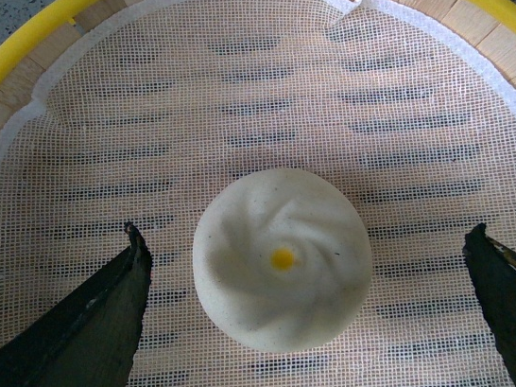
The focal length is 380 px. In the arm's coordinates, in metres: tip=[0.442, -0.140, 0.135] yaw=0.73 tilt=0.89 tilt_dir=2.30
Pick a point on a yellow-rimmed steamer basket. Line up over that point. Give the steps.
Yellow-rimmed steamer basket: pixel (214, 61)
Going straight down, the gripper lands at: (301, 248)
Error right in the image: about -0.031 m
Error up in the image: about 0.076 m
Image right, in the arm's axes = (cos(yaw), sin(yaw)) = (cos(0.73), sin(0.73)) = (0.745, 0.667)
Image up, in the arm's axes = (-sin(yaw), cos(yaw)) = (-0.667, 0.745)
Move = error right * image right + error up * image up = -0.031 * (0.745, 0.667) + 0.076 * (-0.667, 0.745) = (-0.074, 0.036) m
Goal = tip + move = (0.442, -0.140) + (-0.074, 0.036) = (0.368, -0.104) m
Length of the move = sqrt((-0.074)^2 + 0.036^2) = 0.082 m
Lined up already (within 0.02 m)? 0.082 >= 0.02, so no
